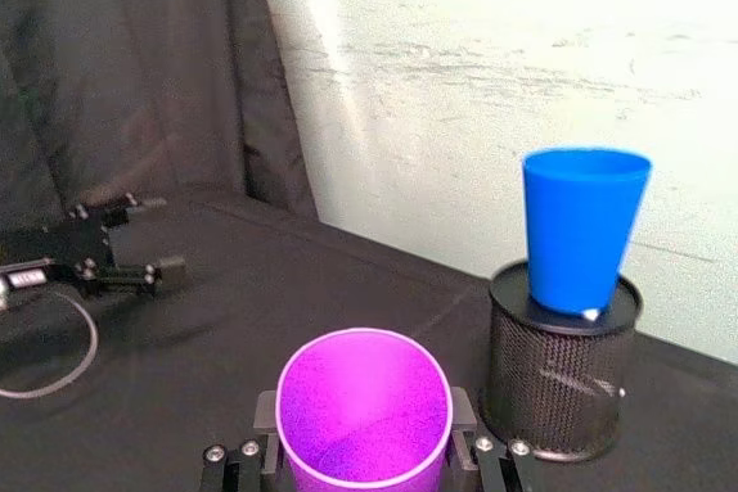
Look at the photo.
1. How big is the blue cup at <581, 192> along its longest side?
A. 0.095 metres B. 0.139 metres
A. 0.095 metres
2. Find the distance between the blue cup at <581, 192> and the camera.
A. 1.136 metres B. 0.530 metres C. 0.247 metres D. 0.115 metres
C. 0.247 metres
